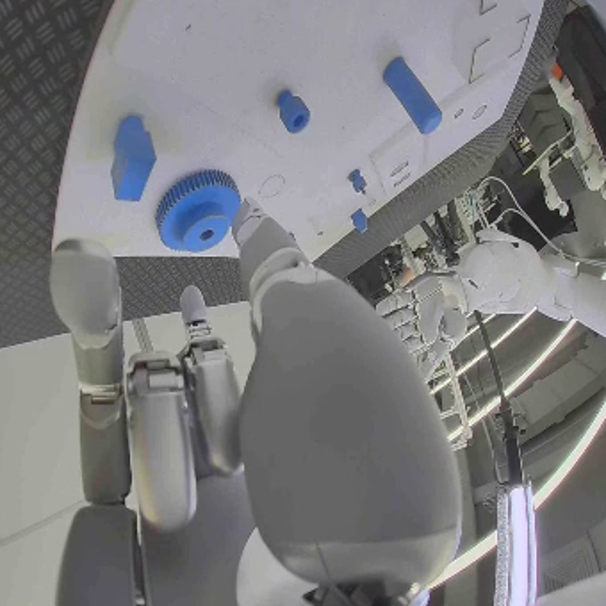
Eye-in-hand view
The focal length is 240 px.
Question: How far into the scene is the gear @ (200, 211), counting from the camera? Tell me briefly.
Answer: 13.7 cm, roughly.

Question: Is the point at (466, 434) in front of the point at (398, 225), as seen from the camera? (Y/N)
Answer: N

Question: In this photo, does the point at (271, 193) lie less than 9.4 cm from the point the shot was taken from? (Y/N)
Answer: N

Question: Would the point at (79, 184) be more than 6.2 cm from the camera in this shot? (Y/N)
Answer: Y

